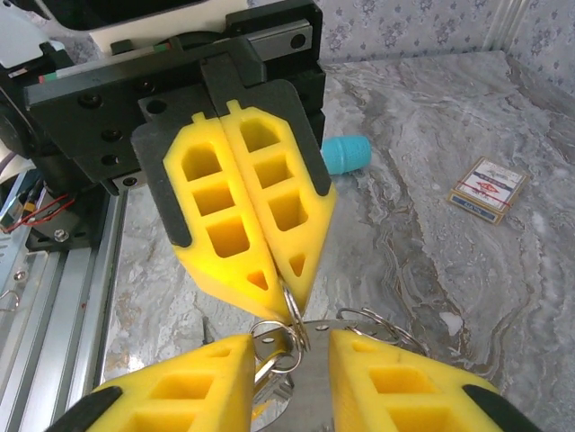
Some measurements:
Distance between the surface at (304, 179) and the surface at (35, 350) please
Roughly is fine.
30 centimeters
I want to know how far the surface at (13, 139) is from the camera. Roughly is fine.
32 centimeters
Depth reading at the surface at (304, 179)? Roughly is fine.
11 centimeters
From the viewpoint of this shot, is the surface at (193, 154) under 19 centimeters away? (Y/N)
Y
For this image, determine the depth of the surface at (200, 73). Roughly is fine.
11 centimeters
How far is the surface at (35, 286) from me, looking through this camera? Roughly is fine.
32 centimeters
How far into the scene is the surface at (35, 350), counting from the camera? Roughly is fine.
28 centimeters
